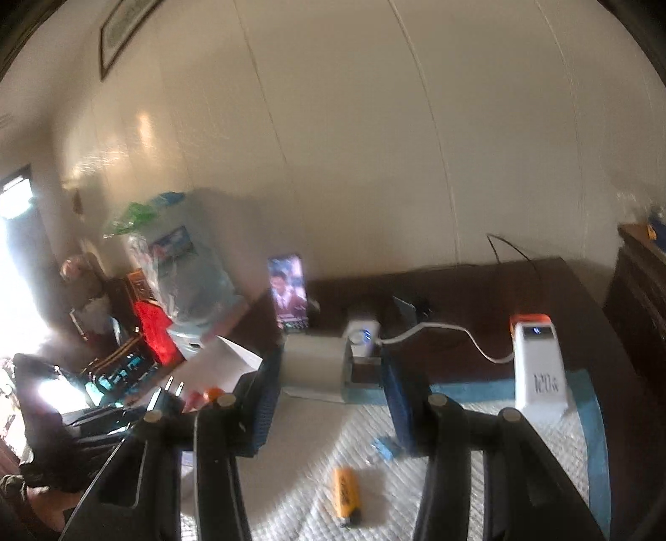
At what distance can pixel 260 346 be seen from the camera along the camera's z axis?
526 millimetres

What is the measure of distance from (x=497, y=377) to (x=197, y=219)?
0.91 meters

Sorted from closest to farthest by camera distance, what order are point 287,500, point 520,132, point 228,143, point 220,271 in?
point 287,500 → point 520,132 → point 228,143 → point 220,271

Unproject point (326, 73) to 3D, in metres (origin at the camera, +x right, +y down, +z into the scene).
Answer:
(-0.016, -0.480, 0.498)

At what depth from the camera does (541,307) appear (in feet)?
1.20

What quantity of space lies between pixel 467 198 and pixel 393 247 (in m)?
0.23

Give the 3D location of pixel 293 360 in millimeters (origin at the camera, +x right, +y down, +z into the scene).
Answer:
(-17, 38, 104)

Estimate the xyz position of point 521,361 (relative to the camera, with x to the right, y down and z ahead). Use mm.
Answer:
(247, 116, 259)

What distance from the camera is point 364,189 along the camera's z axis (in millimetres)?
619

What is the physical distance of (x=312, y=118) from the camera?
571mm

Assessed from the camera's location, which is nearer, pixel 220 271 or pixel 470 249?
pixel 470 249

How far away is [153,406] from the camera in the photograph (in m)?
0.17

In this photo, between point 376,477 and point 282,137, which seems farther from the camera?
point 282,137

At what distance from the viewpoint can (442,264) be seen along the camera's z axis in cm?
63.1

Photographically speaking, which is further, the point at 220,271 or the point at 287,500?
the point at 220,271

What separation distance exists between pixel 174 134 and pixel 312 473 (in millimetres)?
1039

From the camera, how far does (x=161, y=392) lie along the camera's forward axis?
177 mm

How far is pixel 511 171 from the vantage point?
1.516ft

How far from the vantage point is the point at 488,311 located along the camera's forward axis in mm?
417

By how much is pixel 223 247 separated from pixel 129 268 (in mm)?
1004

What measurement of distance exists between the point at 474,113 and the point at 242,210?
0.70 metres

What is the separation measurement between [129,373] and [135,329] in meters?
0.29

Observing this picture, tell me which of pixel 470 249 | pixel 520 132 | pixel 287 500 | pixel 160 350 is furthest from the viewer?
pixel 160 350
